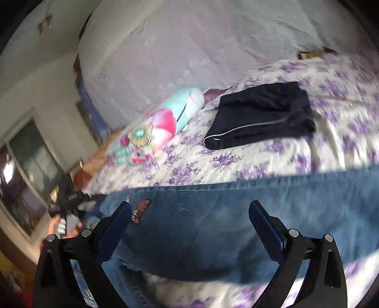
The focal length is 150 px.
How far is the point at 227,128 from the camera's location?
0.32 m

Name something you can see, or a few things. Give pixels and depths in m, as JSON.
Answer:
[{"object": "blue denim jeans", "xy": [236, 213], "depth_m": 0.161}]

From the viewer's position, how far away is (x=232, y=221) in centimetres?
15.6

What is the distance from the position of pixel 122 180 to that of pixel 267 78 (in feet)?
1.85

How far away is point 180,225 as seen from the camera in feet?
0.61

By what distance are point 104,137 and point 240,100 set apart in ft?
5.05

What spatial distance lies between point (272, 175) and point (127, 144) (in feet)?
1.49

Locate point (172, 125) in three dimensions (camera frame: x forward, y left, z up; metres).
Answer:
(0.512, 0.064, 0.132)

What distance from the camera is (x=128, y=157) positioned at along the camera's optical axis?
50.0cm

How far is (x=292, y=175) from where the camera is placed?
15.3cm

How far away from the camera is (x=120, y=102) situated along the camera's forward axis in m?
0.90

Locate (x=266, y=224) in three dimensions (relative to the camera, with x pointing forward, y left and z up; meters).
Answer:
(0.078, -0.048, -0.040)

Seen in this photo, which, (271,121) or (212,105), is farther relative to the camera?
(212,105)

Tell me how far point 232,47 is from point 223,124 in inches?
14.57

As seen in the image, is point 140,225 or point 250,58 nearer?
point 140,225

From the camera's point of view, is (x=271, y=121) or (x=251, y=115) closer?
(x=271, y=121)

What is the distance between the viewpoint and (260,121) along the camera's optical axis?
0.896 feet

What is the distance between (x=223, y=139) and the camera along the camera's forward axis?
12.86 inches
